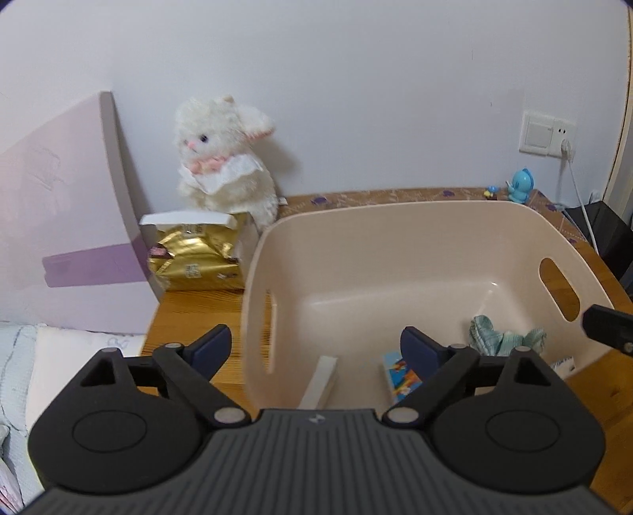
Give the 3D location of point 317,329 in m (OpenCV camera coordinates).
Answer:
(0.000, 0.078, 0.327)

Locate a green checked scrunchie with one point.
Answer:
(503,341)

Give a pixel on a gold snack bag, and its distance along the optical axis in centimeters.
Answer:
[194,264], 36.5 centimeters

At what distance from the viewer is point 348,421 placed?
0.06 m

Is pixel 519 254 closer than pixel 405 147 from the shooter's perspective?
Yes

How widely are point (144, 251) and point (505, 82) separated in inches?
31.45

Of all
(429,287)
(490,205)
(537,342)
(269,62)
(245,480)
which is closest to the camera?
(245,480)

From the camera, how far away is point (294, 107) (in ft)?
1.50

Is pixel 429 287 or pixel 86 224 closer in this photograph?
pixel 429 287

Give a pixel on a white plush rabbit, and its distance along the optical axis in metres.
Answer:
(226, 159), 0.402 metres

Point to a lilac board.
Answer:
(59, 222)

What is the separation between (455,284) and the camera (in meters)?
0.35

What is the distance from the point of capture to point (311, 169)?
1.748 feet

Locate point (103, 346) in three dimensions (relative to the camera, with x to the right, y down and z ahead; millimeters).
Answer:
(-577, 234, 620)

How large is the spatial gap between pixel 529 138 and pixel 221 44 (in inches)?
24.31

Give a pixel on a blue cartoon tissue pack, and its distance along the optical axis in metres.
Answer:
[400, 378], 0.253 metres

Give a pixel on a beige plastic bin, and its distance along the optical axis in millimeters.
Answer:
(396,222), 298 millimeters

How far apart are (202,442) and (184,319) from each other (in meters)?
0.34

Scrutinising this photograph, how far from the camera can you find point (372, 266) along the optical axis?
331 millimetres

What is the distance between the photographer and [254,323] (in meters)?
0.21

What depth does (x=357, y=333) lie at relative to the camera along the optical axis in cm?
31.6

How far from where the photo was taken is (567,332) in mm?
211

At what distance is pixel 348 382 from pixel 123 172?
0.54 m
